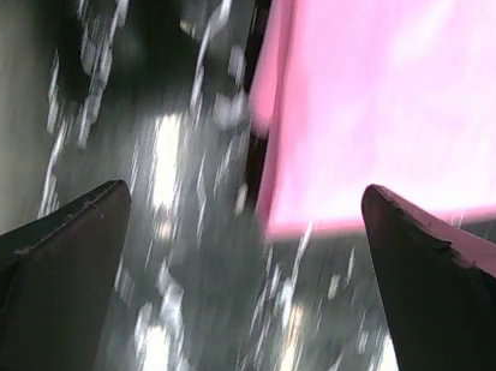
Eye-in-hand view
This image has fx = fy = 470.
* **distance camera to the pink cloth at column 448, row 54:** 23.8 centimetres
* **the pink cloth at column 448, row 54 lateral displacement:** 10.2 centimetres to the right
